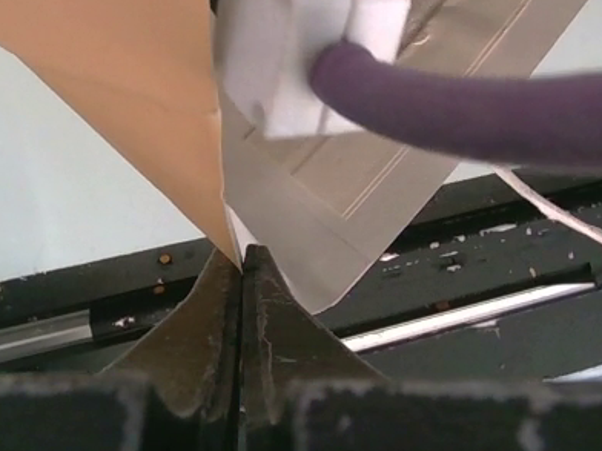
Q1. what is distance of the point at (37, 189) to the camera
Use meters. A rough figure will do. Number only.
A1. 0.33

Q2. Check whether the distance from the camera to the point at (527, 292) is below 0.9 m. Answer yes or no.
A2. yes

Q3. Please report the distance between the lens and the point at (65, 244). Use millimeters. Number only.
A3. 346

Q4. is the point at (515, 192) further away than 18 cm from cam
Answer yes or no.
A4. yes

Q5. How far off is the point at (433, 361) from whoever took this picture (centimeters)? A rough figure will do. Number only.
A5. 43

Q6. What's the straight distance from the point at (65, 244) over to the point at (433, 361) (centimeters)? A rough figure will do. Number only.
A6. 24

